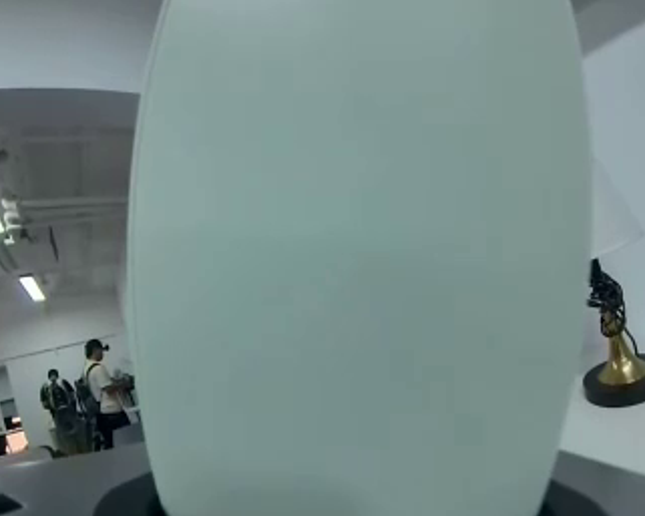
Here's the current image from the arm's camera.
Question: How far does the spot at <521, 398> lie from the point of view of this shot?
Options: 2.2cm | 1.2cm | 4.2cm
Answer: 4.2cm

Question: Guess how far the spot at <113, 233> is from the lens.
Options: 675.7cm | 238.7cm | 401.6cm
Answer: 401.6cm

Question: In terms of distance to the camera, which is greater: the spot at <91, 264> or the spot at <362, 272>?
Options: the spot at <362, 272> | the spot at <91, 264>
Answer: the spot at <91, 264>

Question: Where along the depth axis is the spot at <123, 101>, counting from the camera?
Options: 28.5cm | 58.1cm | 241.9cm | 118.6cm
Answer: 118.6cm

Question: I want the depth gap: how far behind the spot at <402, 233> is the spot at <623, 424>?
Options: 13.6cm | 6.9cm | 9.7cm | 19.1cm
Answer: 19.1cm

